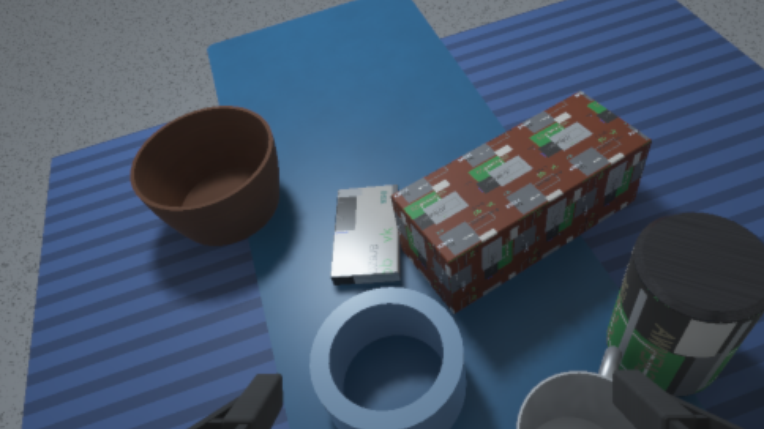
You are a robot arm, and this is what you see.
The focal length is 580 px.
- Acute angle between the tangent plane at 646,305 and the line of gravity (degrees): 0
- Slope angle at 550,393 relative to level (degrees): 88
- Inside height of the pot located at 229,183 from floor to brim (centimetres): 6
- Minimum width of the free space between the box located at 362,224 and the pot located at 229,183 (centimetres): 5
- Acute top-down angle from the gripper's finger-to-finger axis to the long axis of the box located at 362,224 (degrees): 90
